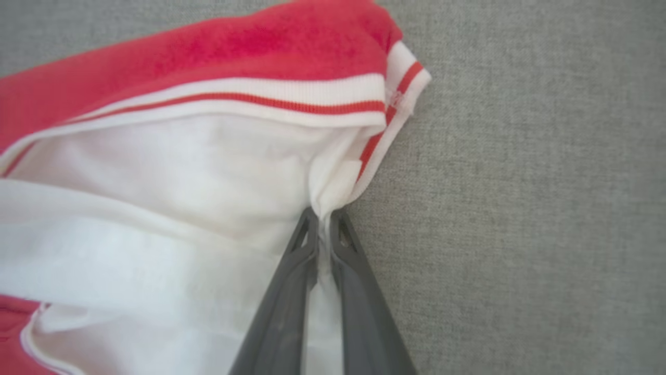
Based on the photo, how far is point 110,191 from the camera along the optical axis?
10.0cm

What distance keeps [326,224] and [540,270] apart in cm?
7.7

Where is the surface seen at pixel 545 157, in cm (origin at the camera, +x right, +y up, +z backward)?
(7.5, 1.0, -8.8)

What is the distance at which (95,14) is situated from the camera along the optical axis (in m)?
0.107

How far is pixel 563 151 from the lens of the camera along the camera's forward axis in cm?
8.8

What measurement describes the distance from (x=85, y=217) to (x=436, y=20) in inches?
6.12

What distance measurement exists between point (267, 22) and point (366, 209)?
0.238ft

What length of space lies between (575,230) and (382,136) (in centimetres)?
7.6

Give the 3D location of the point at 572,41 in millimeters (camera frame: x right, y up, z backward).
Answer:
(89, 54, -90)

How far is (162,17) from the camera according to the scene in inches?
4.05

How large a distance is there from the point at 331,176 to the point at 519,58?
0.081 meters

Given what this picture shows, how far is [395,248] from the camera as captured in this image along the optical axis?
0.092 metres

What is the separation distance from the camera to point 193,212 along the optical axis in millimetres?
96

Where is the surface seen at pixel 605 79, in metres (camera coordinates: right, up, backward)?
(0.101, 0.039, -0.089)

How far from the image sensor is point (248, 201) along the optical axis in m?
0.094

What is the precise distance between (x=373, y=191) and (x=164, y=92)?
0.084 metres

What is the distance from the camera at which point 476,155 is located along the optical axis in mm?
90

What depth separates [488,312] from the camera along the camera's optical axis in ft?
0.293
